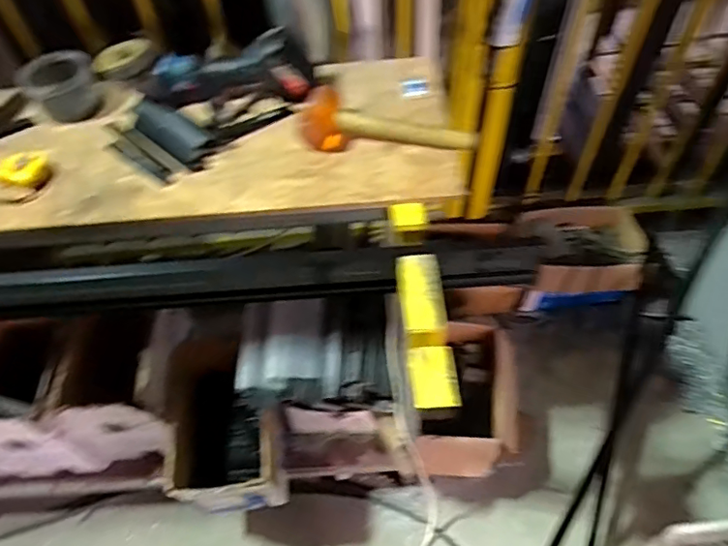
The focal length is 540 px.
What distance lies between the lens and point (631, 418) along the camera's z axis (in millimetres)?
1409

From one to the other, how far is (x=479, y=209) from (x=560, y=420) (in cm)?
68.5

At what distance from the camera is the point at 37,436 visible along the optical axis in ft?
3.846

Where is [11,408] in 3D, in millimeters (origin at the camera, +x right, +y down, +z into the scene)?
(-781, 299, 1191)

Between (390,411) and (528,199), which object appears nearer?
(390,411)

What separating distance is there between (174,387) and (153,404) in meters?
0.072

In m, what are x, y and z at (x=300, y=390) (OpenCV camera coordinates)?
(-0.130, 0.240, 1.101)

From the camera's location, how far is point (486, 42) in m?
1.243

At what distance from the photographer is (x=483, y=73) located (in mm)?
1337

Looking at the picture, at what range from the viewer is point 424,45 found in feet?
4.465

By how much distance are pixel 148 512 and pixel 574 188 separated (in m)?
1.590

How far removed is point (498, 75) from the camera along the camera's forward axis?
1.339 m

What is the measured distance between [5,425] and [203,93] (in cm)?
81.9

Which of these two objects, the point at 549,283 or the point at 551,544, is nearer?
the point at 551,544

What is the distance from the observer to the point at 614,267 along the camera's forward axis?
1.616 meters

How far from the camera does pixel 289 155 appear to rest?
891mm

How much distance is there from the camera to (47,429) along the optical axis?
1.163 meters

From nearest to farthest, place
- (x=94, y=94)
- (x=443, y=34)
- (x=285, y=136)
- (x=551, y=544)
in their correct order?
1. (x=285, y=136)
2. (x=94, y=94)
3. (x=551, y=544)
4. (x=443, y=34)

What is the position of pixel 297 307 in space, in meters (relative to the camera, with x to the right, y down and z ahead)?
(-0.144, 0.075, 1.169)

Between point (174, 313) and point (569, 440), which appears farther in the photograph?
point (569, 440)

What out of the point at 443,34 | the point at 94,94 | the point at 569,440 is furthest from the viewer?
the point at 569,440

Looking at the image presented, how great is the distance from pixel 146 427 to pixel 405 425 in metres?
0.603

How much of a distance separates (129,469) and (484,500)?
94.6cm
